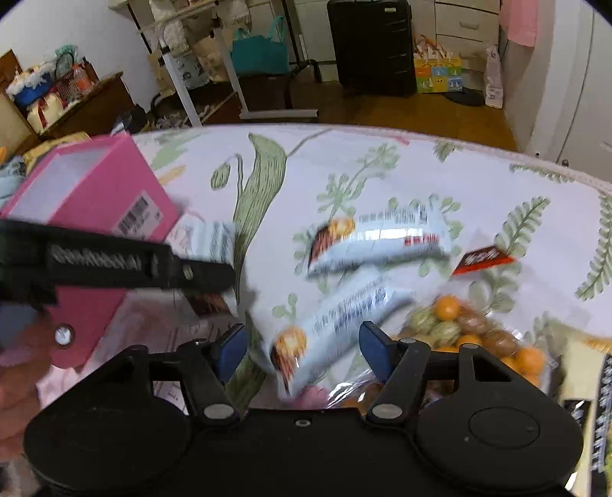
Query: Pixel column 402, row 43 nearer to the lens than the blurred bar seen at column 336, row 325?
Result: no
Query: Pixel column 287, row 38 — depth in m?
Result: 1.120
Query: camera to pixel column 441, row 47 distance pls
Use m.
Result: 1.003
